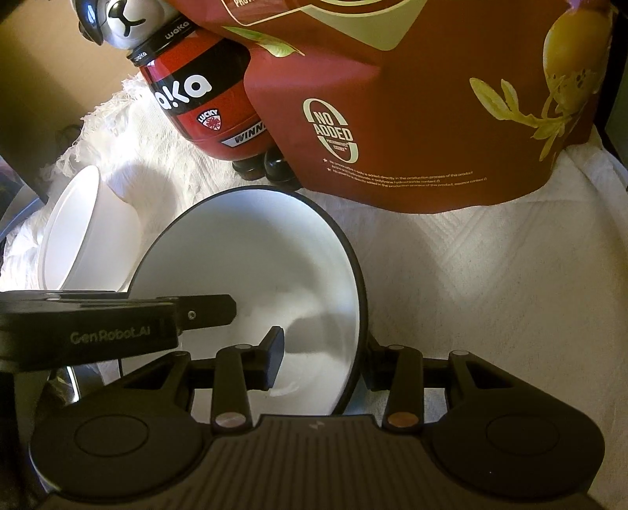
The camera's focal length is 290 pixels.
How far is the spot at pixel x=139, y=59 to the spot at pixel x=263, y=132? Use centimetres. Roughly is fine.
10 cm.

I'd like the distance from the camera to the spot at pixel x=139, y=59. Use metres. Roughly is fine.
0.11 m.

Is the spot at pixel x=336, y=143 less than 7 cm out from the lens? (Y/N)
N.

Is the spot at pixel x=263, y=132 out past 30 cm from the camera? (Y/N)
N.

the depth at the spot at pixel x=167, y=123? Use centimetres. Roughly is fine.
26 cm.

